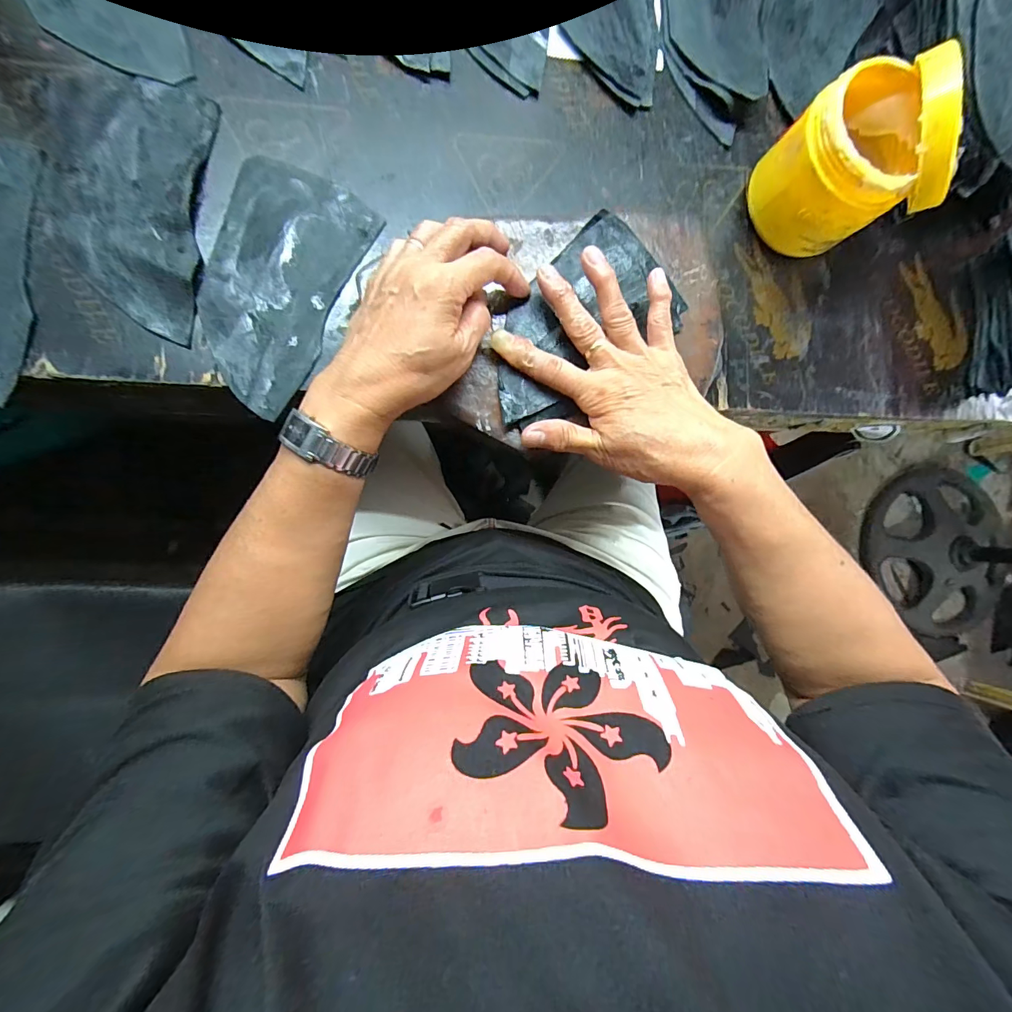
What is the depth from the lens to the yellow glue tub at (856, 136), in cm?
31.6
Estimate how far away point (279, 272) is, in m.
0.298
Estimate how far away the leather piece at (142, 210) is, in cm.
28.3
